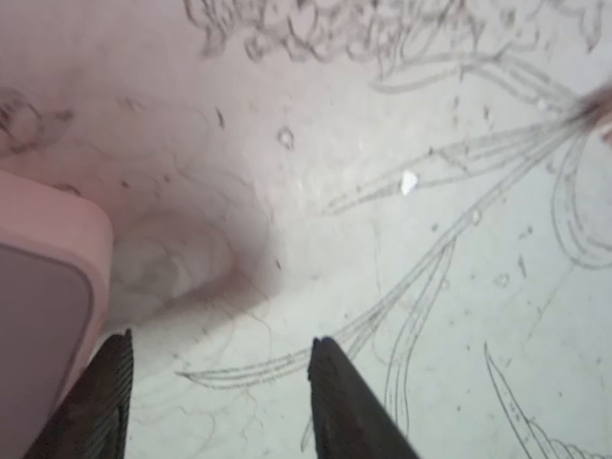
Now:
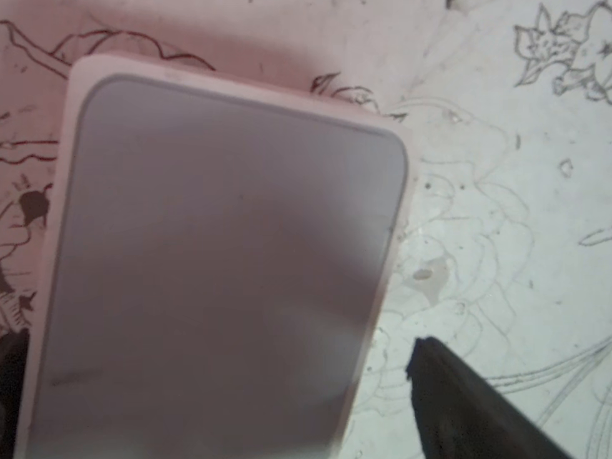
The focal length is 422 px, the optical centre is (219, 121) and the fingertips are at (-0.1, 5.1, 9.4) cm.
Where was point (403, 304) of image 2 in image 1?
[133, 312]
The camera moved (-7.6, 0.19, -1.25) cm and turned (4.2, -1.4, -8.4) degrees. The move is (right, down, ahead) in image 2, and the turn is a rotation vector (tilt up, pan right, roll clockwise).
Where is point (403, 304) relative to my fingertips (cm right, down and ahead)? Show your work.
Same point in image 1: (133, 312)
Lens distortion: small
Corrected for the turn = (133, 312) rotated by (-4.2, 1.4, 8.4) degrees = (111, 335)
Shift in x = 111 - 403 = -292 px
Pixels from centre = 111 - 219 = -108 px
Depth = (focal length × move right - pixels from centre × move ahead) / shift = (422 × (-7.6) - (-108) × (-1.25)) / (-292) = (-3207.2 - 135) / (-292) = -3342.2 / (-292) = 11.4 cm
Right of the camera ≈ 5.0 cm
Down from the camera ≈ 4.6 cm
From the fingertips = (right, down, depth) - fingertips = (5.0, 4.6, 11.4) - (-0.1, 5.1, 9.4) = (5.1, -0.5, 2.0) cm
Between the fingers? no
